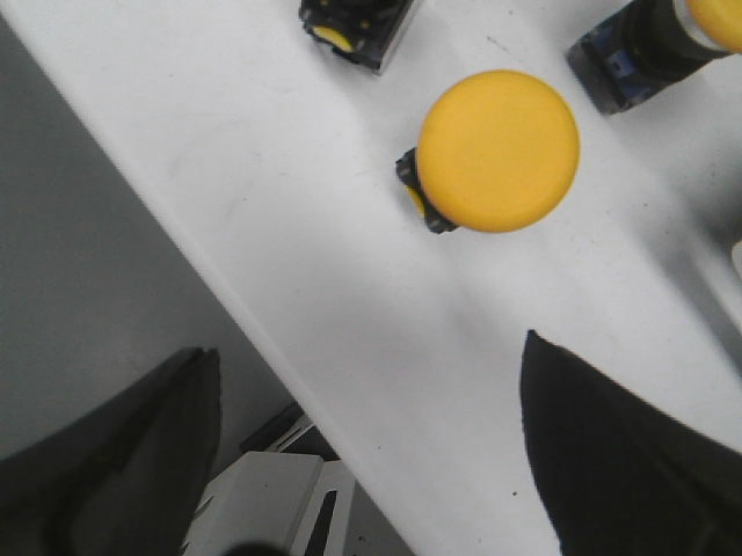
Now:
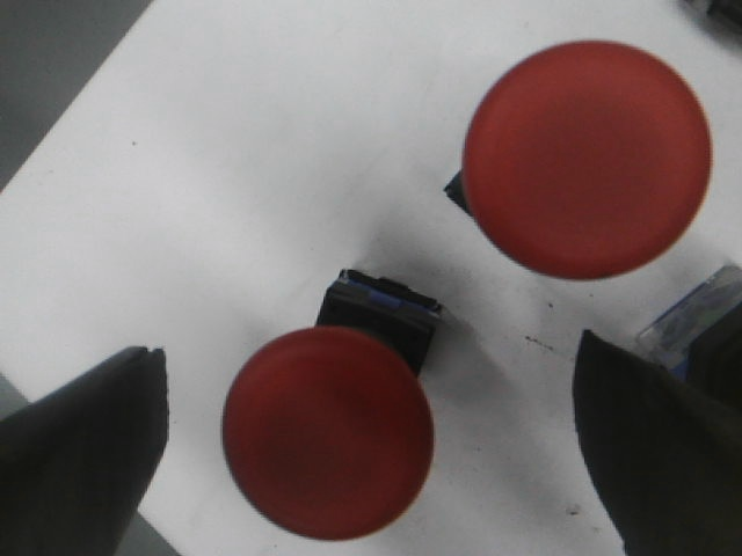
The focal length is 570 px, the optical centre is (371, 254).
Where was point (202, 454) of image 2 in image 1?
[191, 112]
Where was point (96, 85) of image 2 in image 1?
out of view
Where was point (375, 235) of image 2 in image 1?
out of view
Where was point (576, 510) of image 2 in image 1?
hidden
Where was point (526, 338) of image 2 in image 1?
[485, 40]
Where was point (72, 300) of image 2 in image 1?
out of view
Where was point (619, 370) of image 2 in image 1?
on the gripper
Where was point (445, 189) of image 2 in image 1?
out of view
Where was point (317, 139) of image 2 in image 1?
out of view
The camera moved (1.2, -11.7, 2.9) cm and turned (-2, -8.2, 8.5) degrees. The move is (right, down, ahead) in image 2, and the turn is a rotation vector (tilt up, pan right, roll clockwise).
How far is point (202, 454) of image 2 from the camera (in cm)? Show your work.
In image 1: (191, 112)
Lens distortion: small
With the camera's turn undone = (191, 112) rotated by (2, 8.2, -8.5) degrees = (256, 118)
Parallax in y = 118 - 454 = -336 px
Pixels from centre = 118 - 254 = -136 px
Depth = (focal length * move down - pixels from centre * move ahead) / parallax = (570 * (-11.7) - (-136) * 2.9) / (-336) = (-6669 - (-394.4)) / (-336) = -6274.6 / (-336) = 18.7 cm
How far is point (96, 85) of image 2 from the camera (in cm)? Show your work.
In image 1: out of view, so can't triangulate
Estimated depth ~ 18.1 cm
